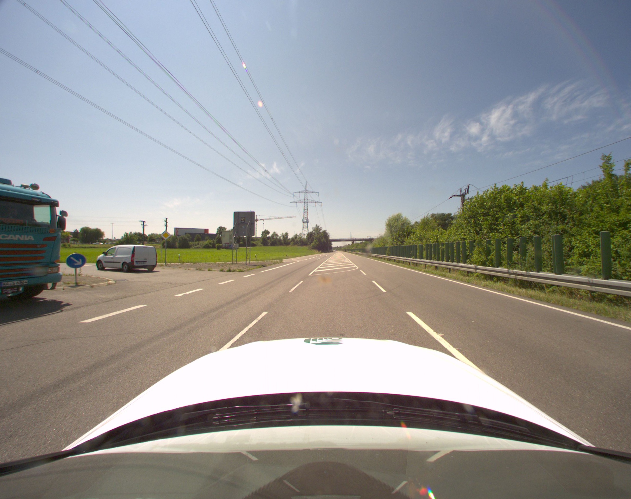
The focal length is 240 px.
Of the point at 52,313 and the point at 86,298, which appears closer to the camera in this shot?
the point at 52,313

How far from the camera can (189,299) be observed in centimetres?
764

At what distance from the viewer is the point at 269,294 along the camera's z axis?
8309mm

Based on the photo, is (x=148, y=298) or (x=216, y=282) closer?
(x=148, y=298)

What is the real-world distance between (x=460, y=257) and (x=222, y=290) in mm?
12520

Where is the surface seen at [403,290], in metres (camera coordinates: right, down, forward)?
(3.10, 1.54, 8.70)

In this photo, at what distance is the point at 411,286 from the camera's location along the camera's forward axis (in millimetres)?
9649

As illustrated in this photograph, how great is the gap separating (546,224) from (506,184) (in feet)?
14.4

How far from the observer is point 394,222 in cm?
3719

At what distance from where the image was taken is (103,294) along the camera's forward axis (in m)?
8.38

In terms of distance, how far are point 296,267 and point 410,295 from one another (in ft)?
48.7

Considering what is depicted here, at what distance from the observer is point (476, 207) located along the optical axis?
15.9m

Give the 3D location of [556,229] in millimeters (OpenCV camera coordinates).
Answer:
(9838, -754, 9827)

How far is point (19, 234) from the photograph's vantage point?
20.6 feet

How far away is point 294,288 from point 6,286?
7899mm

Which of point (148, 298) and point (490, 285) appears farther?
point (490, 285)

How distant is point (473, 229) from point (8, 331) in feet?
64.5

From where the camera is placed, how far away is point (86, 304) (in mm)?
6926

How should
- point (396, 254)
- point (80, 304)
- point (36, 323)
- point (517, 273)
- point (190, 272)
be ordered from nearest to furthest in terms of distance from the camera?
point (36, 323)
point (80, 304)
point (517, 273)
point (190, 272)
point (396, 254)

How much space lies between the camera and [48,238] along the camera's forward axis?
22.7ft

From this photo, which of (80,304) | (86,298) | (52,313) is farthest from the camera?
(86,298)

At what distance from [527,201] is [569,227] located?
10.4ft

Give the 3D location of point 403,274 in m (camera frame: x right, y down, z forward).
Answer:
(5.01, 1.56, 14.14)
